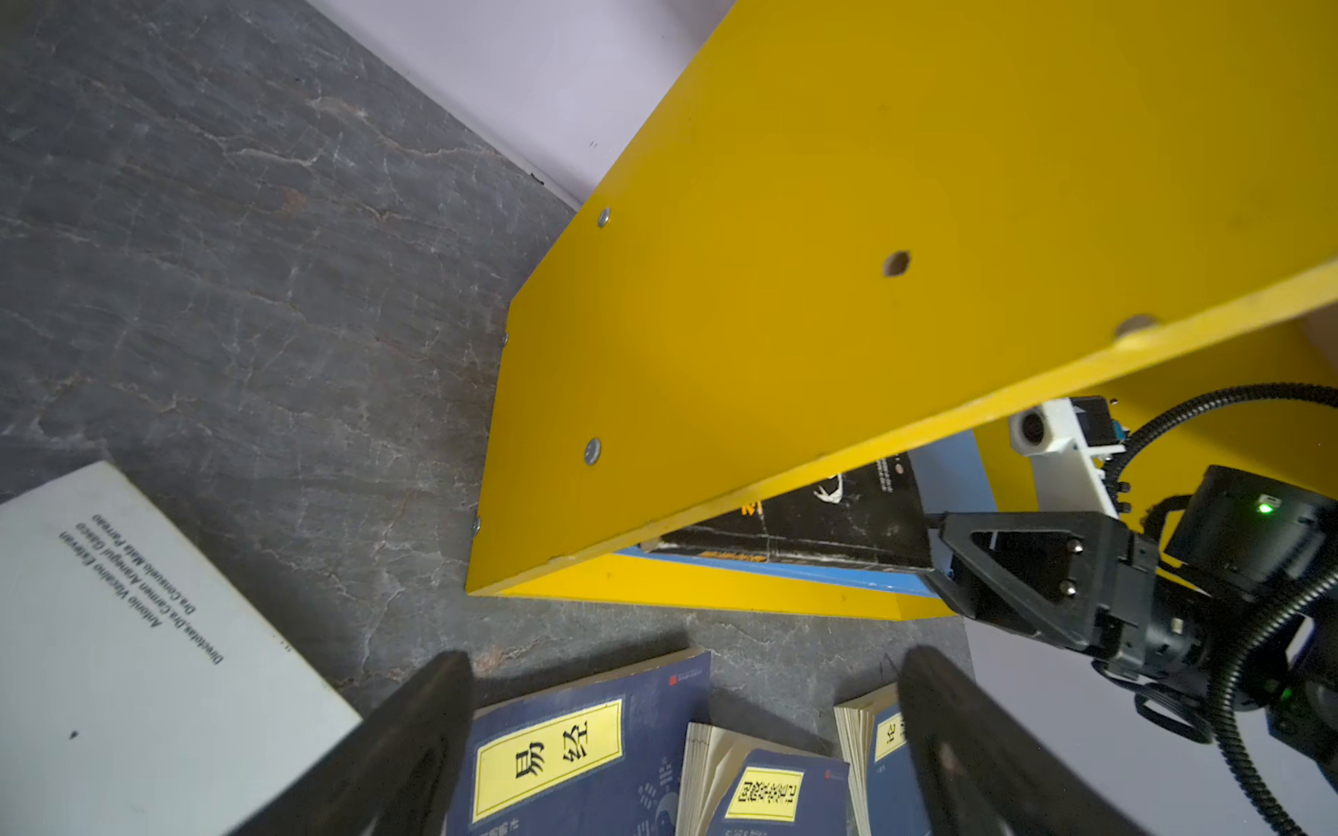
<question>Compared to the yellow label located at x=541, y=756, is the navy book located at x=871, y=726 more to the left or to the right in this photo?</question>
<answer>Right</answer>
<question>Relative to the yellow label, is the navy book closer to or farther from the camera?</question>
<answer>Farther</answer>
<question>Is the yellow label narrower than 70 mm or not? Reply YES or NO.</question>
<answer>YES</answer>
